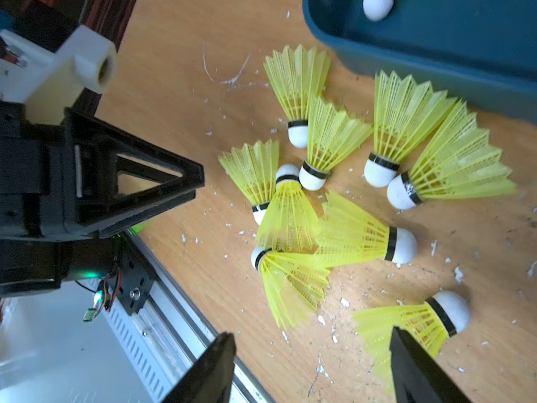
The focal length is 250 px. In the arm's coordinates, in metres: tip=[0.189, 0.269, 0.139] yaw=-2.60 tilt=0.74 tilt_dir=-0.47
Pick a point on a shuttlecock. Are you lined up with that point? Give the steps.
Shuttlecock: at (295, 68)
Going straight down, the gripper lands at: (371, 290)
Error right in the image: about -0.059 m
Error up in the image: about 0.192 m
Image right, in the arm's axes = (cos(yaw), sin(yaw)) = (cos(-2.60), sin(-2.60)) = (-0.857, -0.516)
Image up, in the arm's axes = (-sin(yaw), cos(yaw)) = (0.516, -0.857)
Move = error right * image right + error up * image up = -0.059 * (-0.857, -0.516) + 0.192 * (0.516, -0.857) = (0.150, -0.134) m
Goal = tip + move = (0.189, 0.269) + (0.150, -0.134) = (0.339, 0.135) m
Distance to move = sqrt(0.150^2 + (-0.134)^2) = 0.201 m
Lined up (within 0.02 m)? 0.201 >= 0.02, so no
